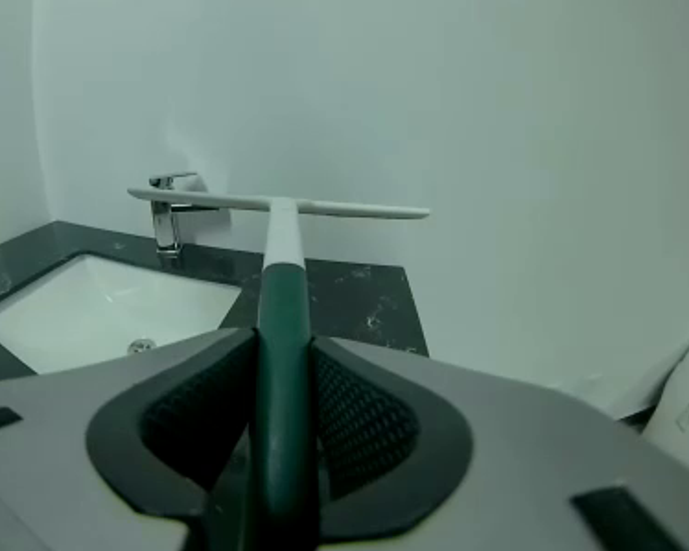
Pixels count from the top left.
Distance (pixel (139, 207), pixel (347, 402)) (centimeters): 67.8
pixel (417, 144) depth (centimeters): 45.1
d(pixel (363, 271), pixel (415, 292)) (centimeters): 13.2
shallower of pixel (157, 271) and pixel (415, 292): pixel (157, 271)
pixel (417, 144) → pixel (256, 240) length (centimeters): 36.6
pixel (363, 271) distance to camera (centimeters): 54.1
